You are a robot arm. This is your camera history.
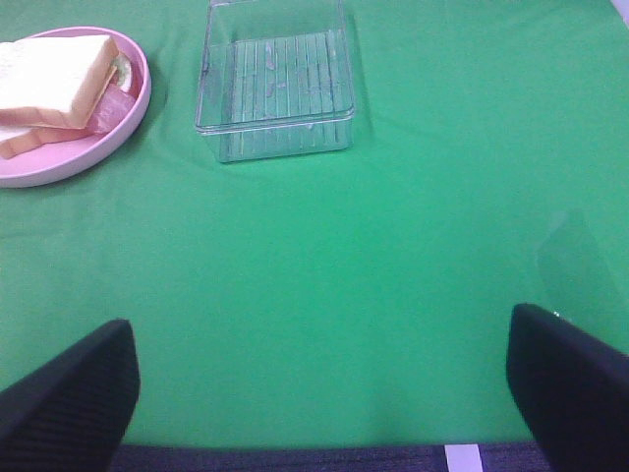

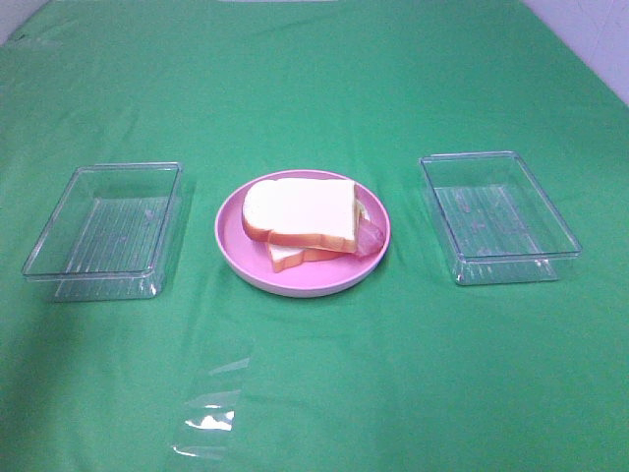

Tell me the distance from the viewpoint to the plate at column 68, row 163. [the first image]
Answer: approx. 16.4 in
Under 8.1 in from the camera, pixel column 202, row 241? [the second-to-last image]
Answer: no
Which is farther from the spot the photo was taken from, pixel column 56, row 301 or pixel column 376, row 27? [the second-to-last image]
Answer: pixel column 376, row 27
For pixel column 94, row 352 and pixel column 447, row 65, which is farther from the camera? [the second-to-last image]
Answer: pixel column 447, row 65
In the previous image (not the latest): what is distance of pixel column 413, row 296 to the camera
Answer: approx. 13.6 in
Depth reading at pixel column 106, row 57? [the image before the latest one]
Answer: approx. 18.6 in
